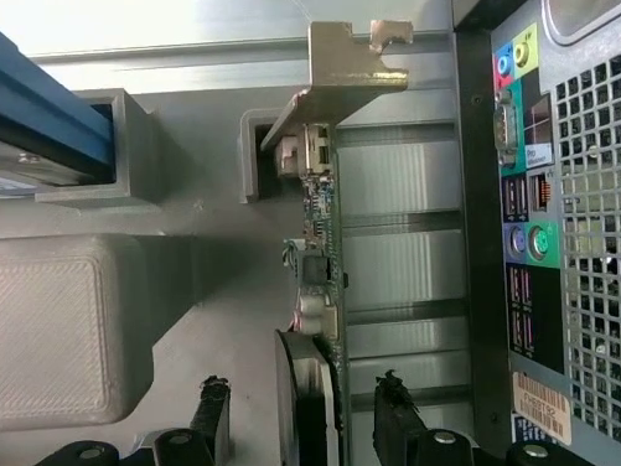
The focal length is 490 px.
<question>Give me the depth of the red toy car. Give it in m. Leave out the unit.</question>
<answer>Not in view.</answer>
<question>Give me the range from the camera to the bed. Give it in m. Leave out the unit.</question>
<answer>No bed in this image.</answer>
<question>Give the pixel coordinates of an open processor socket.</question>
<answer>Not in frame.</answer>
<question>Is the distance from the camera to the surface at <32, 4> smaller than the distance from the camera to the gpu? True or false?</question>
<answer>False.</answer>
